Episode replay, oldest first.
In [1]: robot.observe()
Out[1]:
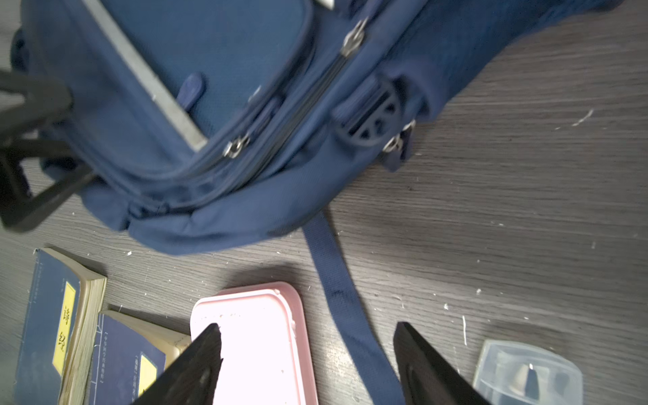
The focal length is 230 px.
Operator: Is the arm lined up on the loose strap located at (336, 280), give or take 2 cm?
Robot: no
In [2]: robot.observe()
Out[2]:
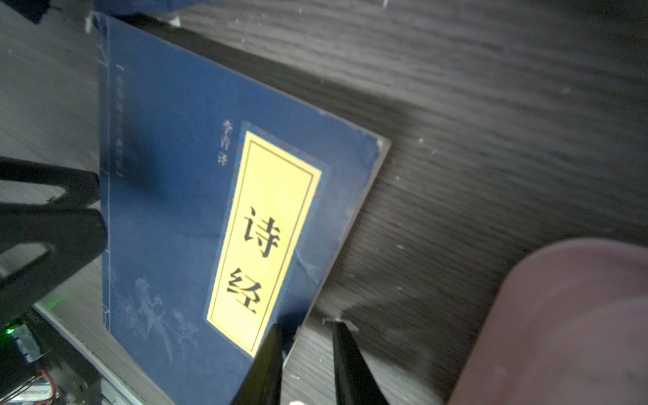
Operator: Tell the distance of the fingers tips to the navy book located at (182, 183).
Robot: Estimated at 8.2 cm.
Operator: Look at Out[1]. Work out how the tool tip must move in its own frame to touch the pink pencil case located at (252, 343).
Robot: 4.4 cm to the left, 6.4 cm down and 3.8 cm forward.
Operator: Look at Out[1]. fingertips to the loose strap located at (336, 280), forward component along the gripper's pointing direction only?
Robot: 6.6 cm.
